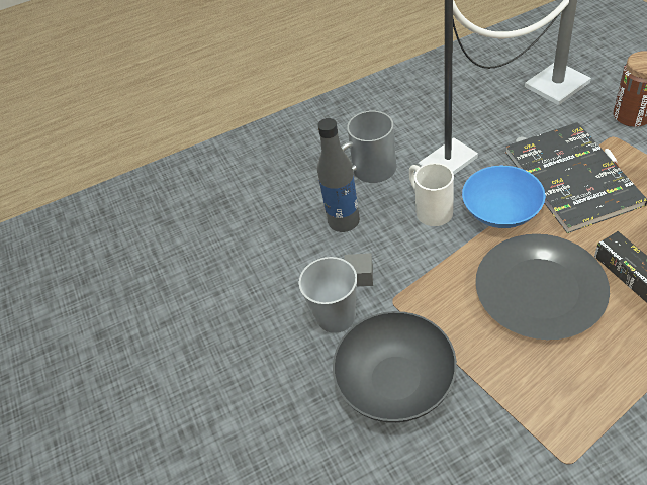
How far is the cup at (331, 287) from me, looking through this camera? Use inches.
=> 44 inches.
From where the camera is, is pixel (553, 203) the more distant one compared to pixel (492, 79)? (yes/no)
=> No.
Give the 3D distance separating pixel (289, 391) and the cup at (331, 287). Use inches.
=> 7 inches.
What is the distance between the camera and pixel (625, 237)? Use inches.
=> 43 inches.
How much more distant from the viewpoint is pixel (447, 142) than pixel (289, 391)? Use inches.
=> 9 inches.
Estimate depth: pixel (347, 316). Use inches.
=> 42 inches.
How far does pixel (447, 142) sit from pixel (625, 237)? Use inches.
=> 14 inches.
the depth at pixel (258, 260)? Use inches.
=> 48 inches.
